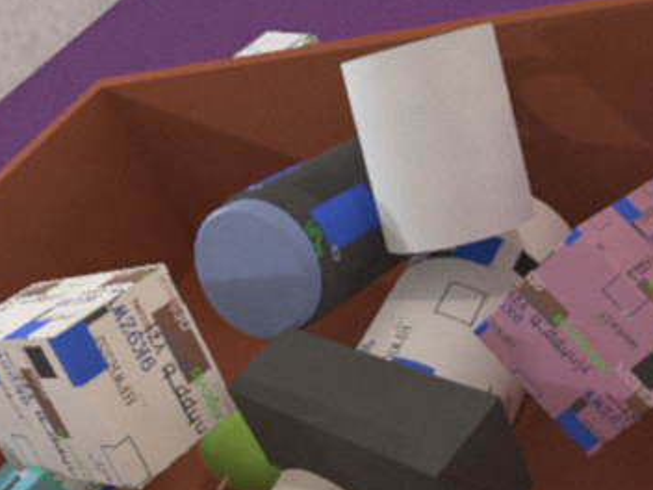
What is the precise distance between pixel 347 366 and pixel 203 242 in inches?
5.49

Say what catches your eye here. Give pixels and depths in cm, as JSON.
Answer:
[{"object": "block", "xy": [386, 437], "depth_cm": 38.8}, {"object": "jar", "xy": [295, 245], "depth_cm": 50.2}, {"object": "mug", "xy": [440, 141], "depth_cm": 48.1}]

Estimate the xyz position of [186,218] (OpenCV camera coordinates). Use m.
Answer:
(-0.112, -0.021, 0.793)

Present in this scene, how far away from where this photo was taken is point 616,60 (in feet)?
1.77

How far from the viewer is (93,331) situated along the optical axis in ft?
1.39

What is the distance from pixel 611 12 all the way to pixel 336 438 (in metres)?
0.27

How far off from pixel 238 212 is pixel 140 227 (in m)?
0.27

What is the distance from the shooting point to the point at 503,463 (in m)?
0.39

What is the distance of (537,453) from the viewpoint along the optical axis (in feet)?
1.72

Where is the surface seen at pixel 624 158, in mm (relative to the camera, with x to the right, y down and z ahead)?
(168, -49, 577)

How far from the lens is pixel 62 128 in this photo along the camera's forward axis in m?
0.71

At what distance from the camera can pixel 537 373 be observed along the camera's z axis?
401 millimetres

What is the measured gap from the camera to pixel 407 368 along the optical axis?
0.41 metres

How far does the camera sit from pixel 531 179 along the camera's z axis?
61.6cm
